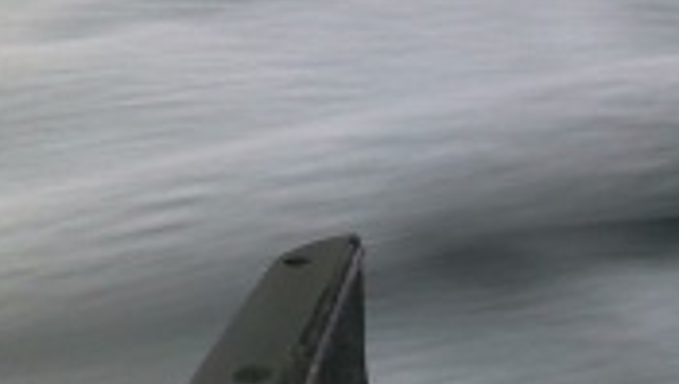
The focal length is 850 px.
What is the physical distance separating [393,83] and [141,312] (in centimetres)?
6.6

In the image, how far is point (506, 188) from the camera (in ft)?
0.495

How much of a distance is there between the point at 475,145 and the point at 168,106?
0.070m

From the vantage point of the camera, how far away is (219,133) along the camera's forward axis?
18.0cm

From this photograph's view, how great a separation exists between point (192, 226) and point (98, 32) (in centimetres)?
6.9

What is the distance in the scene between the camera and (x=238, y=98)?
0.606 ft

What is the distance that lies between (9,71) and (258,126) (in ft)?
0.207

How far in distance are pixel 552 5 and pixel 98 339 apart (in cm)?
11.0

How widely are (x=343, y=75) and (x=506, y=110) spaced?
40 millimetres

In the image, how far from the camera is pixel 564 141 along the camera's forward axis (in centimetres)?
14.9

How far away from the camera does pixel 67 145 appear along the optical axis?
0.619 ft

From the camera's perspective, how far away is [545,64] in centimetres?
16.6

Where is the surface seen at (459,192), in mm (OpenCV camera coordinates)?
(22, 0, 153)

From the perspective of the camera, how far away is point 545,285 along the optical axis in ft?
0.485

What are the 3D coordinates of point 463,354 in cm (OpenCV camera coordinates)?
(2.1, 2.8, 14.2)

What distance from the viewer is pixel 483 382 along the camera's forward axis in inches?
5.53

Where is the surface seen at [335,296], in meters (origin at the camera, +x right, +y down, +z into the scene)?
(0.000, 0.011, 0.090)

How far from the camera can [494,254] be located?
0.497ft
